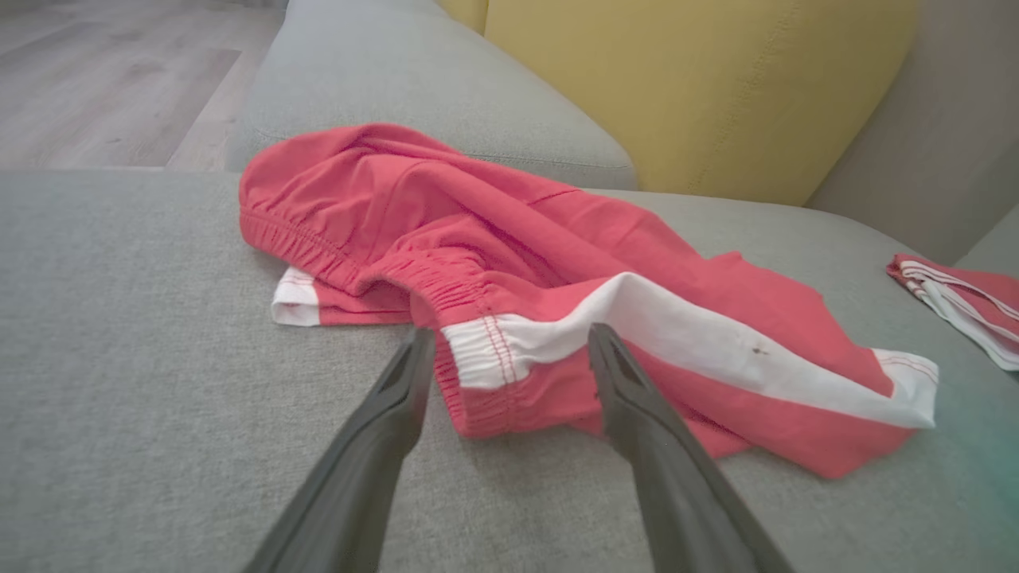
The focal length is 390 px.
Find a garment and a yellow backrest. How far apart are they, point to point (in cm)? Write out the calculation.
Garment: pixel (433, 239), depth: about 16.6 cm
Yellow backrest: pixel (730, 86), depth: about 51.3 cm
Difference in the image plane: about 42.4 cm
Depth difference = 51.3 - 16.6 = 34.7 cm
Straight-line distance = sqrt(difference in the image plane^2 + depth difference^2) = sqrt(42.4^2 + 34.7^2) = 54.8 cm
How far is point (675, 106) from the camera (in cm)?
58.7
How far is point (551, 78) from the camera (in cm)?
91.2
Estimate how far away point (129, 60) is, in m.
1.386
